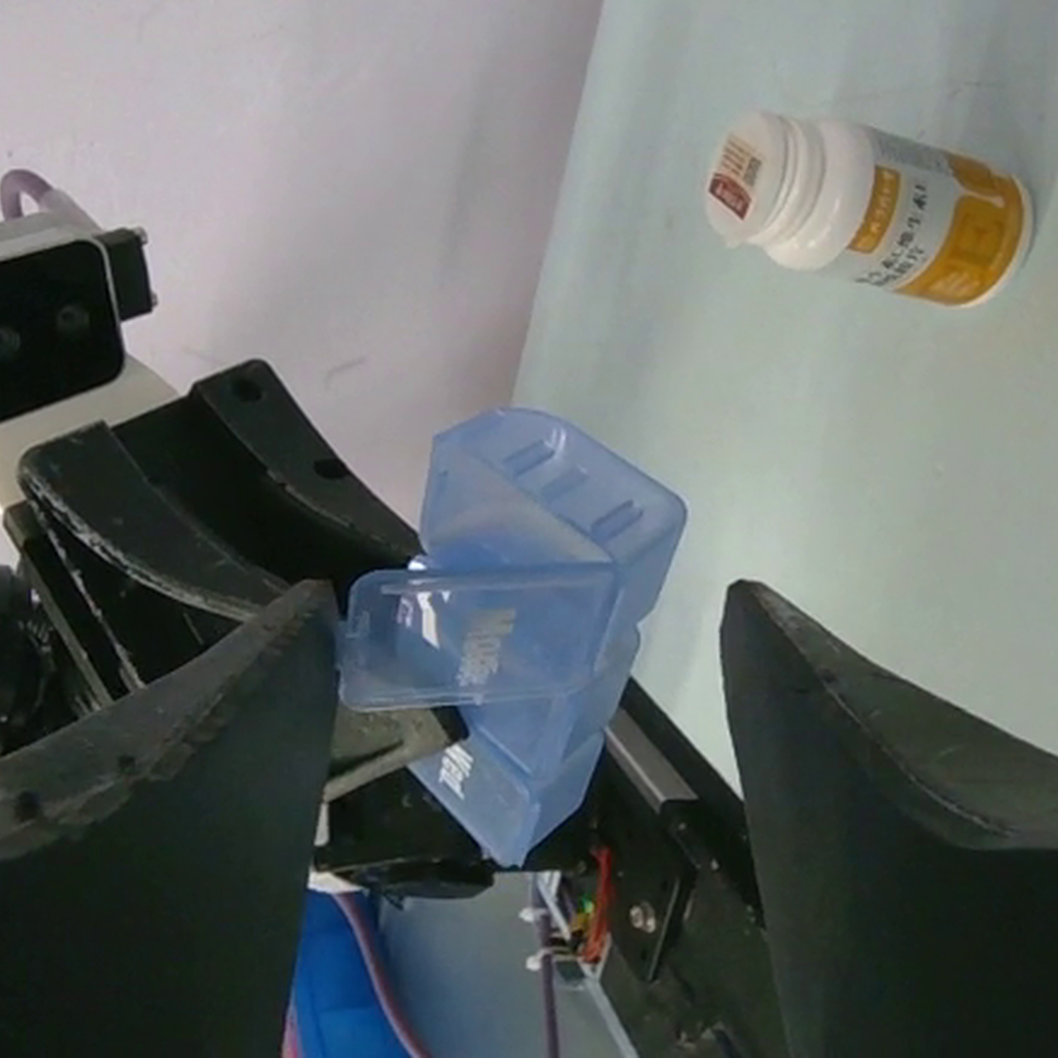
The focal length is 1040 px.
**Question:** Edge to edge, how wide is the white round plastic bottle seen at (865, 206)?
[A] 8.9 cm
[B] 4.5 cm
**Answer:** [B]

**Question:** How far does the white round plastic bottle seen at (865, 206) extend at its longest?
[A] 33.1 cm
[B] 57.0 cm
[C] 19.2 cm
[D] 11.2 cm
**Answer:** [D]

